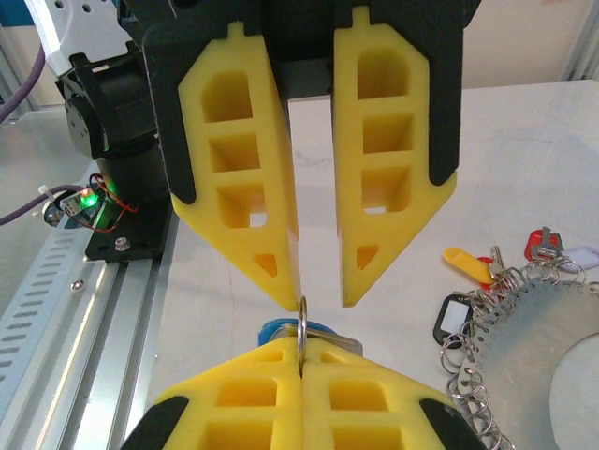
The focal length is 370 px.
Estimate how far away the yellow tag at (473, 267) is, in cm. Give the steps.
True size ~ 4.3 cm
Edges: (444, 251), (491, 277)
Size in pixels = sqrt((491 - 444)**2 + (277 - 251)**2) = 54 px
Depth = focal length * true size / size in pixels = 370 * 4.3 / 54 = 29.5 cm
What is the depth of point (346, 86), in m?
0.08
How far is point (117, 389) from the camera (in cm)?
24.3
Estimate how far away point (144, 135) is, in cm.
33.4
